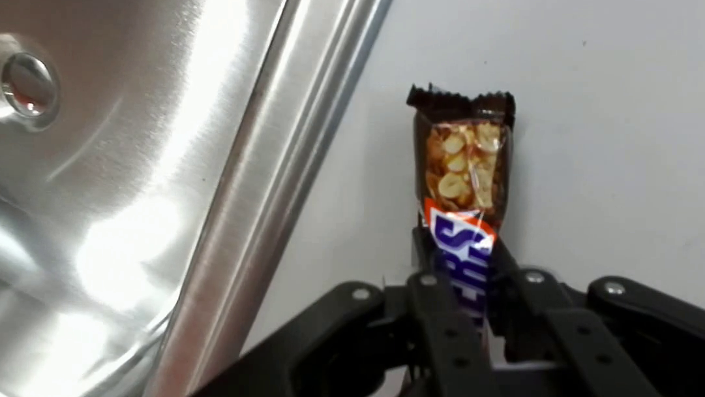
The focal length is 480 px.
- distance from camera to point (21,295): 0.32 meters
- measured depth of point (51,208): 0.36 meters
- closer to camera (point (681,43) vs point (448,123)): point (448,123)
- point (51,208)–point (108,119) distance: 0.08 meters
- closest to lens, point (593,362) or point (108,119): point (593,362)
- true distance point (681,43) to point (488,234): 0.13 meters
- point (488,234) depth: 0.15 meters
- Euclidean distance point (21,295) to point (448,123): 0.31 meters
